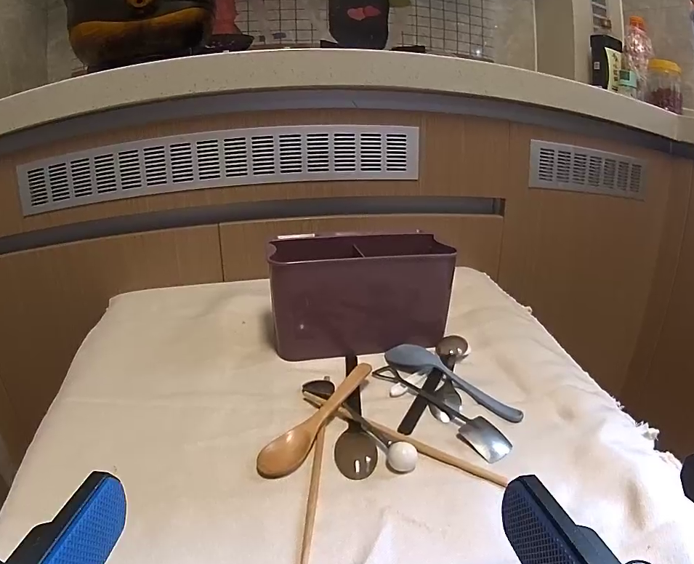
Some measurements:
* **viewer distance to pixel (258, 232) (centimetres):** 63.3
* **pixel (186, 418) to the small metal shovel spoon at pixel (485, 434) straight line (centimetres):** 25.0
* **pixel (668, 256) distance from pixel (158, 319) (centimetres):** 94.4
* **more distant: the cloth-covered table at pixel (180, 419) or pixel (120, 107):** pixel (120, 107)
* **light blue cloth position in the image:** Not found
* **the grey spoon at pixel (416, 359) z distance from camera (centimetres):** 42.5
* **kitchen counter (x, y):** (311, 77)
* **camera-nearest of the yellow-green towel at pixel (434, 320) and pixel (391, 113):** No yellow-green towel in view
